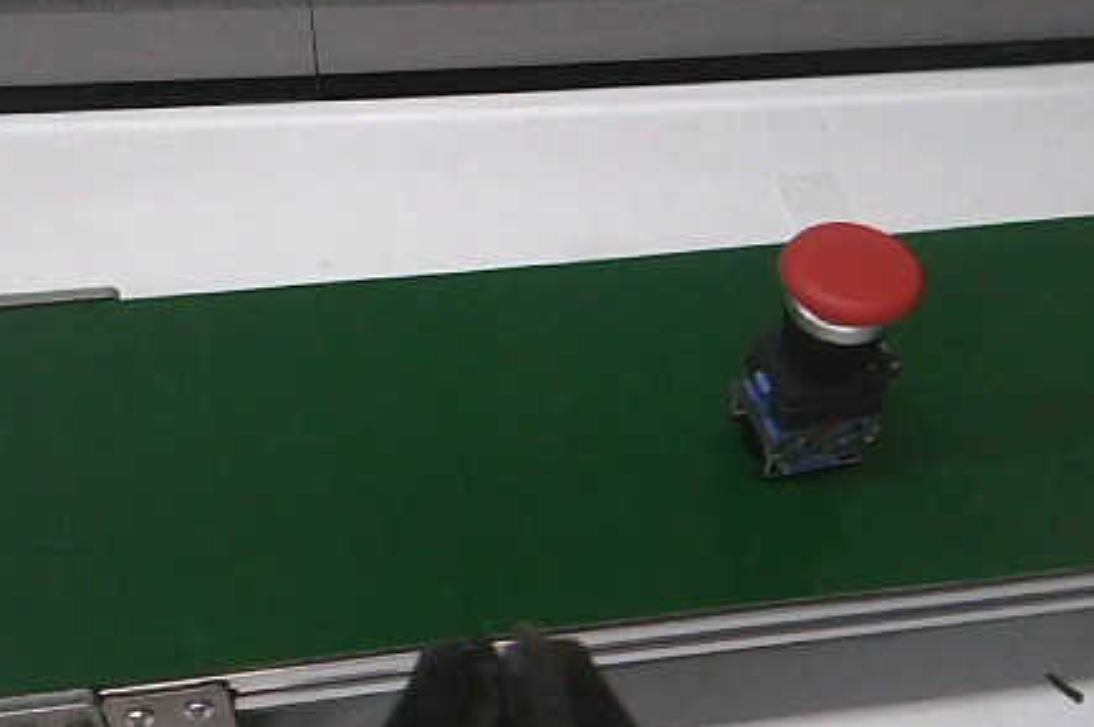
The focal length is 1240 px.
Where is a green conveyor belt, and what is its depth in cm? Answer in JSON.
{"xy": [112, 493], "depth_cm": 36.9}
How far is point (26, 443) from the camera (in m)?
0.38
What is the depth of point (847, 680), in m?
0.41
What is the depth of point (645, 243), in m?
0.55
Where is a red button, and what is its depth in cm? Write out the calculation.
Pixel: (855, 273)
Opposite edges: (781, 275), (923, 275)
Apparent size = 923 − 781 = 142 px
True size ≈ 3.6 cm
Distance = focal length × true size ÷ apparent size = 1240 × 3.6 ÷ 142 = 31.4 cm
